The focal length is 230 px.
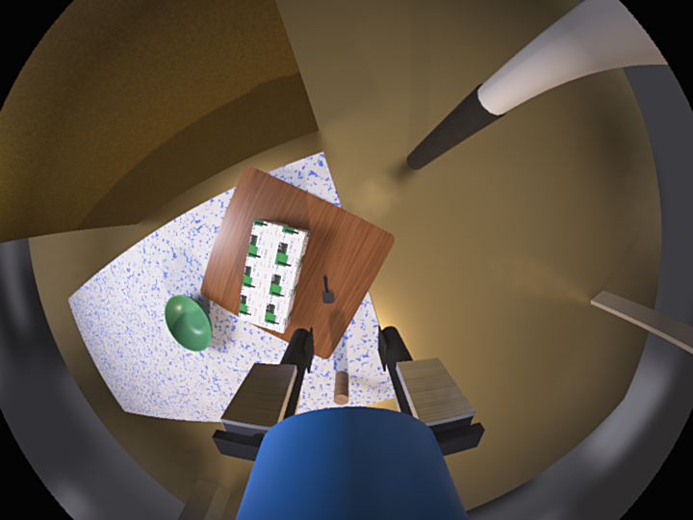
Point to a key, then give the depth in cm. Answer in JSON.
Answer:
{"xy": [327, 294], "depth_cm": 45.7}

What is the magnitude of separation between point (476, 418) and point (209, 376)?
181.1 centimetres

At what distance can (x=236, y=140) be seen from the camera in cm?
77.5

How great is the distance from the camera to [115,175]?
19.80 inches

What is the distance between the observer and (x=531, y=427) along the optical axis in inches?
54.19

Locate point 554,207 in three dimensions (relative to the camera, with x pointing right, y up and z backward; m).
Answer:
(1.310, 0.330, -1.035)

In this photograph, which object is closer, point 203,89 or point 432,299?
point 203,89

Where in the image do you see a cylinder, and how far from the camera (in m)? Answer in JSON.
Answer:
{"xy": [341, 388], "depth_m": 0.431}

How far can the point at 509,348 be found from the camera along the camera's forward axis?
1192 millimetres

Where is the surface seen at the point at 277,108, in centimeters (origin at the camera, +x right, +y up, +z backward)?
(-23.7, 52.3, -66.8)

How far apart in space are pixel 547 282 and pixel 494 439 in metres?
1.497

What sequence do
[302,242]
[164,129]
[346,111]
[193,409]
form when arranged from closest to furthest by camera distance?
[302,242] < [164,129] < [193,409] < [346,111]

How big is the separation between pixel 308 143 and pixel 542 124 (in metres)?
1.467

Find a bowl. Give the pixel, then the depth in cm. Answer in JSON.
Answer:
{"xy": [189, 323], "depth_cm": 47.2}

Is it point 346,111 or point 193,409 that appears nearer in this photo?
point 193,409

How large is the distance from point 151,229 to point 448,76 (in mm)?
1930

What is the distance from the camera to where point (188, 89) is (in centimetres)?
37.4

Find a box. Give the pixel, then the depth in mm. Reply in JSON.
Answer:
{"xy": [271, 273], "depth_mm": 403}

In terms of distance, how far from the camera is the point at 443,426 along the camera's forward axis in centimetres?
6.8

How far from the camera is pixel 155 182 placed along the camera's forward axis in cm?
74.6

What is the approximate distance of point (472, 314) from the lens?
1.147 m
